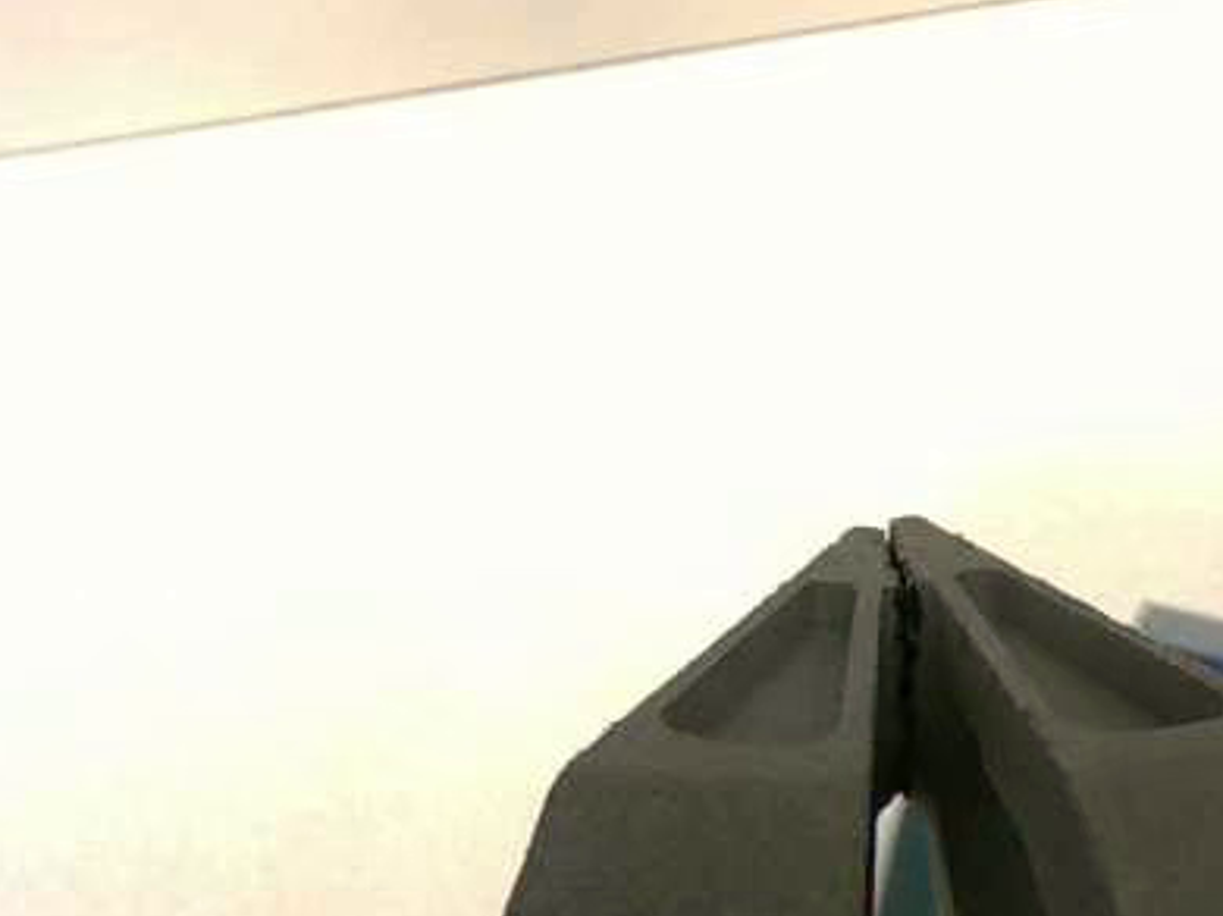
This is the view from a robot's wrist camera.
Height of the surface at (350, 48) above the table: 3cm
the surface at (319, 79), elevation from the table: 2cm
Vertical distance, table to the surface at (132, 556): 0cm
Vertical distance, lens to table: 41cm
